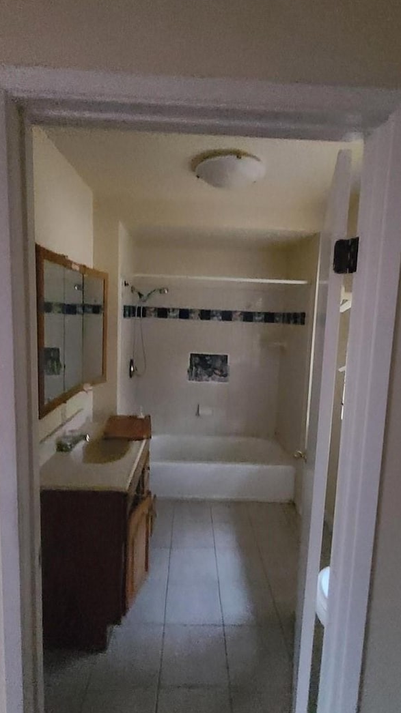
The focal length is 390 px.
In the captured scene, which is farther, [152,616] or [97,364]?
[97,364]

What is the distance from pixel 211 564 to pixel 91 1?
8.78ft

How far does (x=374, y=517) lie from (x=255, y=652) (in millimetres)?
1376

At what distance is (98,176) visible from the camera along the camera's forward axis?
2.47 m

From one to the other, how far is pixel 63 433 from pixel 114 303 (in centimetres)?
110

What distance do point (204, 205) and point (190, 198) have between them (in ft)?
0.40

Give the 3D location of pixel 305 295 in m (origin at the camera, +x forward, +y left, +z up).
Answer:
(3.39, -0.91, 0.53)

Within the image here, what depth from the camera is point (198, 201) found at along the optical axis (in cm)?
292

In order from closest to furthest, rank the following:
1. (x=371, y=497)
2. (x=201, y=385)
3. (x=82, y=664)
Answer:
(x=371, y=497)
(x=82, y=664)
(x=201, y=385)

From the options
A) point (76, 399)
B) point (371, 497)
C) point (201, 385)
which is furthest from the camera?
point (201, 385)

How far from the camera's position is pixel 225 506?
10.7ft

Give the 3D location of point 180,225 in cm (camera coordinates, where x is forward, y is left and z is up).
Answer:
(297, 15, 99)

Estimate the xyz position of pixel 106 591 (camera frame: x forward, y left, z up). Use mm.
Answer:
(1860, 445, -1109)

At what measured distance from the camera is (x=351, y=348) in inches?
40.0

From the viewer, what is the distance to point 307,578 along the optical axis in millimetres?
1240

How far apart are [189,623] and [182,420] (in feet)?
7.14

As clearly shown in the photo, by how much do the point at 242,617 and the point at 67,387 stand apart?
156cm

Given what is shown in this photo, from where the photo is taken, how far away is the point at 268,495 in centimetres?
336

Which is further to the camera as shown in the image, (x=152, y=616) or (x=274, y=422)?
(x=274, y=422)

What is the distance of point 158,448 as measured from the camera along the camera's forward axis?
3854mm

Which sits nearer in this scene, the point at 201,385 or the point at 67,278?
the point at 67,278

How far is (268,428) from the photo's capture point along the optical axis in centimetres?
412

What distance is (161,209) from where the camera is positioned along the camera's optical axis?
2.93 metres
